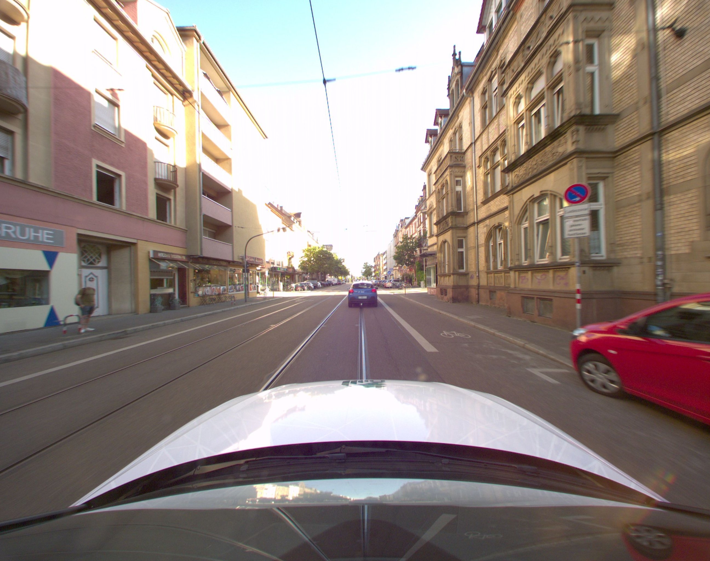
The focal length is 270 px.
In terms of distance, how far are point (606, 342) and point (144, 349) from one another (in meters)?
8.95

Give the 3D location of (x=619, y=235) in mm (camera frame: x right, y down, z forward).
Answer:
(6646, -1110, 6812)

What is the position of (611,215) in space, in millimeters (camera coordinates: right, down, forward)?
(6580, -1646, 6957)

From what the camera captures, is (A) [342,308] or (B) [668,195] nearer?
(B) [668,195]

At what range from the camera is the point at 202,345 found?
664 centimetres

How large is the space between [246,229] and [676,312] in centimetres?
2606

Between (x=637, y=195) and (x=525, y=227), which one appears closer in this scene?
(x=637, y=195)

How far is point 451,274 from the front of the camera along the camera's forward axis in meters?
16.4

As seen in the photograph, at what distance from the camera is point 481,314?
10599mm

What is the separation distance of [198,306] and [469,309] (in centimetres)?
1673

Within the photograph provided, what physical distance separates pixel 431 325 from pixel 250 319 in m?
7.26

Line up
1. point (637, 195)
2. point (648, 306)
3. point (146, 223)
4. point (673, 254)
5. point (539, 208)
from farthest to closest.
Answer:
1. point (146, 223)
2. point (539, 208)
3. point (637, 195)
4. point (673, 254)
5. point (648, 306)

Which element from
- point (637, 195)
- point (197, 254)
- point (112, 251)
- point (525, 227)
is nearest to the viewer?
point (637, 195)

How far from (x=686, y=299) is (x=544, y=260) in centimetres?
633

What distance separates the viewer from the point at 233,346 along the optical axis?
6551mm

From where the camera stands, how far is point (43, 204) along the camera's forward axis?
30.8 ft

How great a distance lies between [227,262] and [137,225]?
8.58 meters

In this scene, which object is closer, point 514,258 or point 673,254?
point 673,254

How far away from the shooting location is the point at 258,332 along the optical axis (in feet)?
27.3

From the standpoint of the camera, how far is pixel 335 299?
70.9 ft

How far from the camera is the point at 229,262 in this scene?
2227 cm

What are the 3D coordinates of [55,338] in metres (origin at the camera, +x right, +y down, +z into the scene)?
(-9.07, 1.74, 7.91)

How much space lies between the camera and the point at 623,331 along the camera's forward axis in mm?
3046
